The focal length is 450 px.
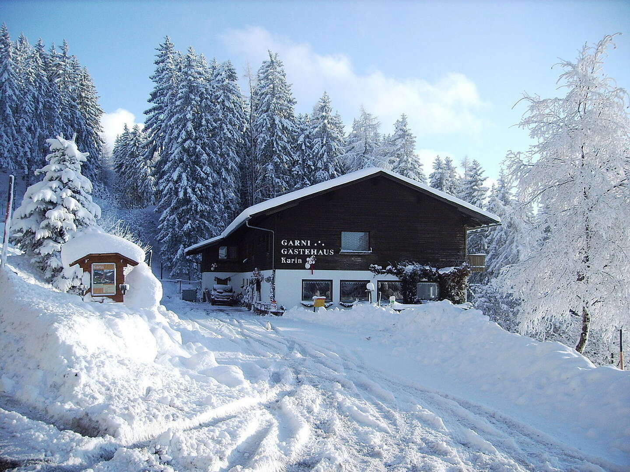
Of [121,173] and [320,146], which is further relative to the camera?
[121,173]

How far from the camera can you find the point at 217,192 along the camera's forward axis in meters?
39.4

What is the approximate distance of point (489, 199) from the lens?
40219mm

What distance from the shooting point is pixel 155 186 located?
49.6 m

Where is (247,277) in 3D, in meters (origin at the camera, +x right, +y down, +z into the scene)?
(-4.60, 2.81, 30.69)

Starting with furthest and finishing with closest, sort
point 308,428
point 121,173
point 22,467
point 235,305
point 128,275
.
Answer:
point 121,173, point 235,305, point 128,275, point 308,428, point 22,467

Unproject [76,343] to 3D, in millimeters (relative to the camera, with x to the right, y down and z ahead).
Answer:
(-3344, 1505, 6316)

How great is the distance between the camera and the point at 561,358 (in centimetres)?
759

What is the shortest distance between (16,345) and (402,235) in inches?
787

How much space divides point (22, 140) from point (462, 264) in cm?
4460

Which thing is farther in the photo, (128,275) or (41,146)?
(41,146)

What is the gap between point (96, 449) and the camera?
4.42 meters

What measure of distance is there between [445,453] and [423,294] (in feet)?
63.6

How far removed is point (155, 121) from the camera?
1625 inches

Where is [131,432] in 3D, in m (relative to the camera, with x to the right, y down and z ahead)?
(-1.94, 2.09, 4.78)

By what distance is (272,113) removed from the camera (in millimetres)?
41938

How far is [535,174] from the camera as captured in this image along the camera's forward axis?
13.2m

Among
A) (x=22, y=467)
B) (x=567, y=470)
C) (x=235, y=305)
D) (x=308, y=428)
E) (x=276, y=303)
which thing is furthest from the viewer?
(x=235, y=305)

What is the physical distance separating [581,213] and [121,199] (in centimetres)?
5416

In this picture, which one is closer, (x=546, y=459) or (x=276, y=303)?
(x=546, y=459)

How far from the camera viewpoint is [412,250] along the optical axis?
24469 mm

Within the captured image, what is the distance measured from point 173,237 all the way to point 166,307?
14557 millimetres

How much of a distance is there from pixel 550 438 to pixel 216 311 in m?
20.2
